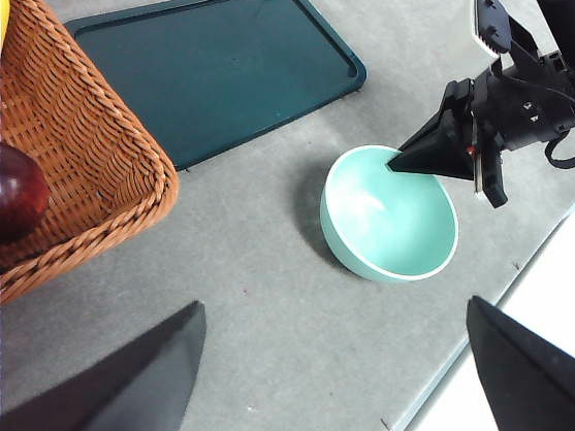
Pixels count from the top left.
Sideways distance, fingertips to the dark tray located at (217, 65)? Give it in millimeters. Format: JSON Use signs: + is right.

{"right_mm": -115}

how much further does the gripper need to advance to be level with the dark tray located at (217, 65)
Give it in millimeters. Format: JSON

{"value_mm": 353}

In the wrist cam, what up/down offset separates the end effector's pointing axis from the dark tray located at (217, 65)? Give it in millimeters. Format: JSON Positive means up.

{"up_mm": 35}

